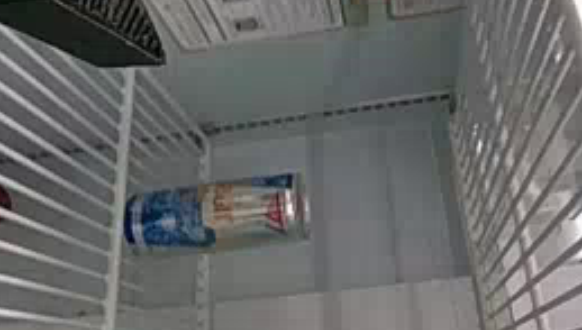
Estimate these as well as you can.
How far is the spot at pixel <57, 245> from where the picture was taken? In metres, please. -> 0.574 metres
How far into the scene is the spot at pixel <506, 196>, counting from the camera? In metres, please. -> 0.311 metres
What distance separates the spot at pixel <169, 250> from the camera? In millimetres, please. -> 373 millimetres
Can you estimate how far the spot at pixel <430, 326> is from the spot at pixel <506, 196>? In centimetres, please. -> 18.4 centimetres
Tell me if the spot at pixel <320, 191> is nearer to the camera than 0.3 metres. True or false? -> false
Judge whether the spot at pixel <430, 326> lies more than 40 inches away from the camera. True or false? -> false
